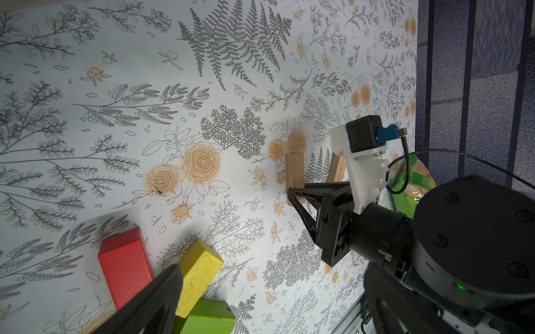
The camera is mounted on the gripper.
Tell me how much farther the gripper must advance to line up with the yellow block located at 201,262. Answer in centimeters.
Something like 6.6 cm.
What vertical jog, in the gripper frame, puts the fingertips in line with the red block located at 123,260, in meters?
The gripper's vertical error to the red block located at 123,260, expressed in its own frame, is 0.045 m down.
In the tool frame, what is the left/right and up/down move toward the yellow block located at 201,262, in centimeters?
It's 6.9 cm to the left and 8.0 cm down.
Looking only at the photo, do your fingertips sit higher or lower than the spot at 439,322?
In the photo, the fingertips appear higher than the spot at 439,322.
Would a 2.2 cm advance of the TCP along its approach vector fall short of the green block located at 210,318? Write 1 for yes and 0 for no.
1
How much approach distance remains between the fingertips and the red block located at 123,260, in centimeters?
4.2 cm more.
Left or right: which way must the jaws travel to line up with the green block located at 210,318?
Left, as far as I can tell.
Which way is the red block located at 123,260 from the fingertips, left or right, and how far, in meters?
0.120 m to the left, roughly.
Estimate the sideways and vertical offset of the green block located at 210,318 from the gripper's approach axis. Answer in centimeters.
In the gripper's frame, pointing the fingers straight at the green block located at 210,318 calls for a shift of 6.4 cm to the left and 14.0 cm down.
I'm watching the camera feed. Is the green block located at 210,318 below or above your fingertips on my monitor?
In the photo, the green block located at 210,318 is below the fingertips.
